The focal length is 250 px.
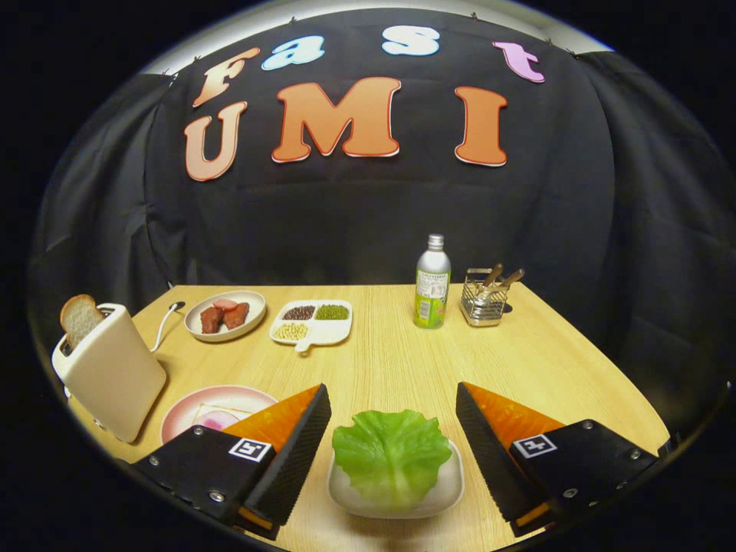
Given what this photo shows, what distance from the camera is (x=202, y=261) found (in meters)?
0.839

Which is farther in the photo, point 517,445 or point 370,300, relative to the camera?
point 370,300

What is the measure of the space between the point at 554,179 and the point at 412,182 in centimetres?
45.7

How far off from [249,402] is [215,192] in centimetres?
77.2

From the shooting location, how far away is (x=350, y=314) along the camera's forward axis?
499 mm

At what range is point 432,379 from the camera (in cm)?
32.5

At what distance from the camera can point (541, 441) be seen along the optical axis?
0.053 meters

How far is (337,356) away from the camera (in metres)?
0.395

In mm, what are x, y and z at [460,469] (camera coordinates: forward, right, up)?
(155, 81, -210)

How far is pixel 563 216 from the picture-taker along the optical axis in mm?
598

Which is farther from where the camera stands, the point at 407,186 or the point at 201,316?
the point at 407,186

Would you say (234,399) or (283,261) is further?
(283,261)

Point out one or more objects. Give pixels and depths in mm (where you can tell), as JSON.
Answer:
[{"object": "green-labelled bottle", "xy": [432, 285], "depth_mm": 422}, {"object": "white cable", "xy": [163, 321]}, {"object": "pink plate", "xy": [202, 402], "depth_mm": 239}, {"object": "small white tray", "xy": [356, 502]}, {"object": "cream toaster", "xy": [112, 369]}, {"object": "wooden table", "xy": [555, 368], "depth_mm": 292}]

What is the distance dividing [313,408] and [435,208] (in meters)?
0.655

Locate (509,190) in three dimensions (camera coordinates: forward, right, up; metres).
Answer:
(0.606, 0.401, 0.292)

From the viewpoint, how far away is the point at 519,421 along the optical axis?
7.8 centimetres

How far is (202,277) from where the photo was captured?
2.866 ft

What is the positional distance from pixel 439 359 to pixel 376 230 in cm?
45.8
